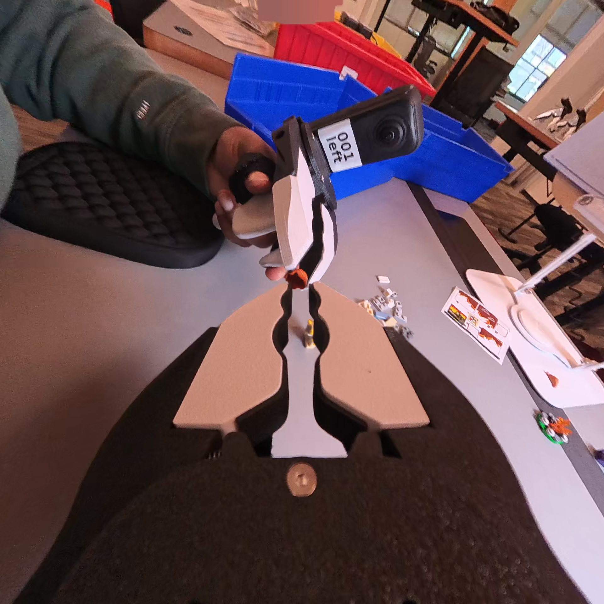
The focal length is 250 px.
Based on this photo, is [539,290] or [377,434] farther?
[539,290]

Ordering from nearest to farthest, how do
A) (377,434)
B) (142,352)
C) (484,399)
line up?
(377,434), (142,352), (484,399)

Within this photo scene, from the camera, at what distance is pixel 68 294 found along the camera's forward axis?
0.627 feet

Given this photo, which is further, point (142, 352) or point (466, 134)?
point (466, 134)

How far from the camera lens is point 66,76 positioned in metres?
0.234

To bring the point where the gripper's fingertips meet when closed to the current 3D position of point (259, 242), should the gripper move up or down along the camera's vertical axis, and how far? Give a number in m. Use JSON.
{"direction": "up", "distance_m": 0.045}

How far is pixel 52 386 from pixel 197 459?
0.168m

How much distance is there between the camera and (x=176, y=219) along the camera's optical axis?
0.245 meters

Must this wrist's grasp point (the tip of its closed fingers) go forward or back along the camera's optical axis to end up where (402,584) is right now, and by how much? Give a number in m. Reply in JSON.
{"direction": "back", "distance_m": 0.106}

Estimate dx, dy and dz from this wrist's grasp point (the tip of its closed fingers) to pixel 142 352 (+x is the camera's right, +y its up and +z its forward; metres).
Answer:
(-0.118, -0.045, 0.043)

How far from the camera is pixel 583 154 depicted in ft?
1.045

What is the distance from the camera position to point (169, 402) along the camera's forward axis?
0.068 metres

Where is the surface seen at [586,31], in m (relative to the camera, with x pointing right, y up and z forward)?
(4.382, 4.174, 3.907)

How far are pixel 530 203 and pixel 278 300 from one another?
5553mm

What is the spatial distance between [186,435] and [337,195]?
0.397 meters

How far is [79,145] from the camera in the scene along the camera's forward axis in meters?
0.252

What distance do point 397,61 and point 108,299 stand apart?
1.043 meters

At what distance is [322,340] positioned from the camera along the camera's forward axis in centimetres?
9.9

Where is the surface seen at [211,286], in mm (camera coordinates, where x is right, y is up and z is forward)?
(-86, 15, 240)

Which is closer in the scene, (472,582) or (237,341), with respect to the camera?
(472,582)

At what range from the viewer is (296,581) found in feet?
0.126

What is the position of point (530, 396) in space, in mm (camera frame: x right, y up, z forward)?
(283, -117, 313)

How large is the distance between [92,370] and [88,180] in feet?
0.588

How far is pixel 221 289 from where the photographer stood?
24.2cm

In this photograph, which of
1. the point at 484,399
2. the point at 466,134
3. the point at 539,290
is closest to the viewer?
the point at 484,399

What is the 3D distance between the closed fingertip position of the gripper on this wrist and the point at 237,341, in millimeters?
64

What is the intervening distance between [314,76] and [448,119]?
1.362 ft
